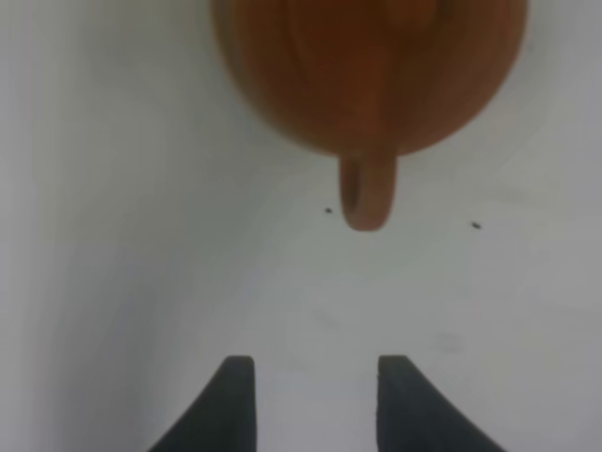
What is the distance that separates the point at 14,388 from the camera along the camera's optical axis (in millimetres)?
246

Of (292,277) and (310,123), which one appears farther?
(292,277)

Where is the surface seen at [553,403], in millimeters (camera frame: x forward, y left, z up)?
(268, -118, -84)

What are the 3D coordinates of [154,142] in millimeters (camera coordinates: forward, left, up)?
(224, 56, 31)

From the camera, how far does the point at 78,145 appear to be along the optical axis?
0.222m

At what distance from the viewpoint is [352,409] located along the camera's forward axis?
260 millimetres

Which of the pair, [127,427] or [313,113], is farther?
[127,427]

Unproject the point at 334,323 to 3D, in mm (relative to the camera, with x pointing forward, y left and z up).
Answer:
(249, -15, -44)

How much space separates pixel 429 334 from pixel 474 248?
0.043m

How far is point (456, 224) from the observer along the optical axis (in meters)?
0.240

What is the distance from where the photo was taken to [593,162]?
23.6 centimetres

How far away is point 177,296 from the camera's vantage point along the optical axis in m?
0.241

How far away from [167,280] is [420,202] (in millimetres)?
110

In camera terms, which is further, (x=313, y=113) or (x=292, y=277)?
(x=292, y=277)

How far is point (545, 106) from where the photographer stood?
0.228 meters

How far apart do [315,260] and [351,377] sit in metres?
0.058

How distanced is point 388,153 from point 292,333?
106 mm

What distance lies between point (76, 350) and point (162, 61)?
126 mm

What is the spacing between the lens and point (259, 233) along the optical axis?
0.775ft

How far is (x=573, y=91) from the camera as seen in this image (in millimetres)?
228

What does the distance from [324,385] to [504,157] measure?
125 mm
